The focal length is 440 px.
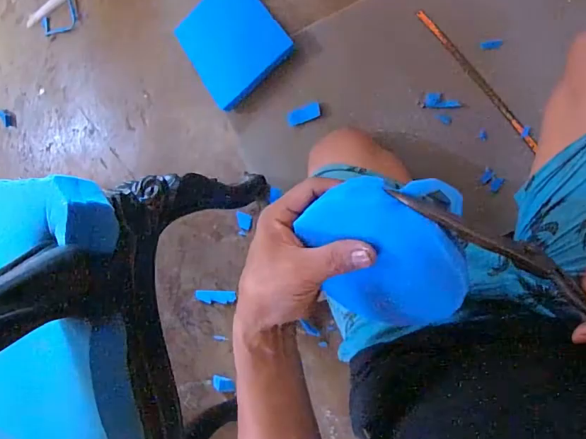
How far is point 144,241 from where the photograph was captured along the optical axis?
45.3cm

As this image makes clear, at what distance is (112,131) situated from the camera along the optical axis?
0.929 m

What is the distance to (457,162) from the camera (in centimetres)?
64.2

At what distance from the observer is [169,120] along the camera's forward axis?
0.860 metres

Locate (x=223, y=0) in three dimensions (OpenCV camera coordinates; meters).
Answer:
(-0.148, -0.407, 0.744)

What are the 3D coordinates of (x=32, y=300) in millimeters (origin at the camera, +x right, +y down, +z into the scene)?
(-232, 69, 327)

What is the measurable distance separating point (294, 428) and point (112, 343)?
0.196 meters

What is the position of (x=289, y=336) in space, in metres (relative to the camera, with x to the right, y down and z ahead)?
(-0.005, 0.097, 0.354)

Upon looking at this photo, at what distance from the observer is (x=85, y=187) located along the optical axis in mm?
386

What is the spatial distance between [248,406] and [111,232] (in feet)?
0.672

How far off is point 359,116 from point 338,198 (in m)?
0.442

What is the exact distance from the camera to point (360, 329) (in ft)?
1.549

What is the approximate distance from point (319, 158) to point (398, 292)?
0.371 m

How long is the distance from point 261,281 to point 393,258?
9.5 centimetres

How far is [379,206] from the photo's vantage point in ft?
0.869

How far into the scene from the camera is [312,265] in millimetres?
296

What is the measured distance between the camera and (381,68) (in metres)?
0.669

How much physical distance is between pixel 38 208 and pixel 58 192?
32 mm
